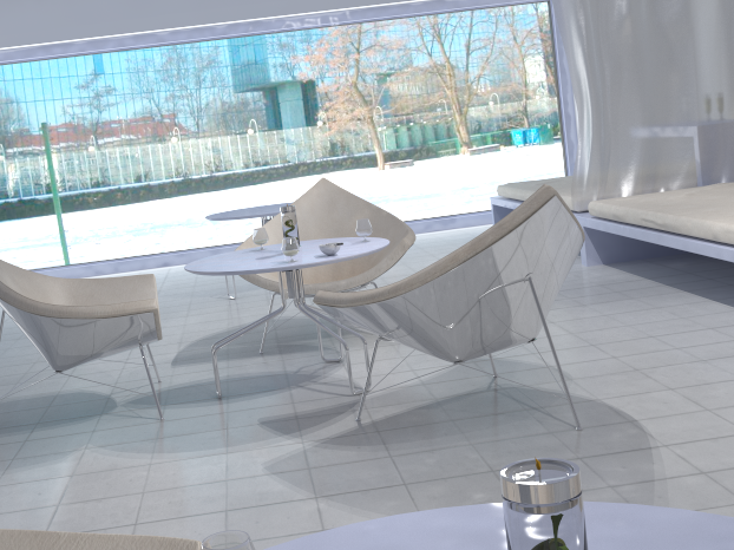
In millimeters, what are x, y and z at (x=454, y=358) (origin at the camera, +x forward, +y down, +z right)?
(3376, 264, 279)

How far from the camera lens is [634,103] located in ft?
20.7

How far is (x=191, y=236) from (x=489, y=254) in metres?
7.77

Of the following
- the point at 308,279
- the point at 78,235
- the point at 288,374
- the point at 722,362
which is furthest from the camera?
the point at 78,235

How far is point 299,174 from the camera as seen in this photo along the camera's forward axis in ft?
35.1

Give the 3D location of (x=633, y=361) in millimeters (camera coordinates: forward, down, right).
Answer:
(4006, 324, 997)

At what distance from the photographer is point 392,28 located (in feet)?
34.8

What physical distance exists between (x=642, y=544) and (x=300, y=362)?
356 cm

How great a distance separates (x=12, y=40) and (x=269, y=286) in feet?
15.8

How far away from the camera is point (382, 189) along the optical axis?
1081 cm

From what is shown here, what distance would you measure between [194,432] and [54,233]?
726 centimetres

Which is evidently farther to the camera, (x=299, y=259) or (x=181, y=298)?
(x=181, y=298)

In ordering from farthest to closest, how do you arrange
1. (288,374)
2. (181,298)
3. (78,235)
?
(78,235) → (181,298) → (288,374)

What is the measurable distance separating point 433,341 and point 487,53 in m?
7.92

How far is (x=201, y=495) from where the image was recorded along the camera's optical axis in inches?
120

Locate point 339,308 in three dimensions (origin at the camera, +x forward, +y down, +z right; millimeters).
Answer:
(3405, 108, -91)

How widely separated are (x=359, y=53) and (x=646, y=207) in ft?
18.5

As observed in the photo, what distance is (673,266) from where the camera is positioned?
6022mm

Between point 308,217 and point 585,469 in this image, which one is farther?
point 308,217

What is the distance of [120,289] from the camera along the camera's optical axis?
4.52 meters

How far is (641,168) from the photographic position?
6349 millimetres

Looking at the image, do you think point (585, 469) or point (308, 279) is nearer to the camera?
point (585, 469)

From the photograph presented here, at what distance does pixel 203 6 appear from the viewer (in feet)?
28.3
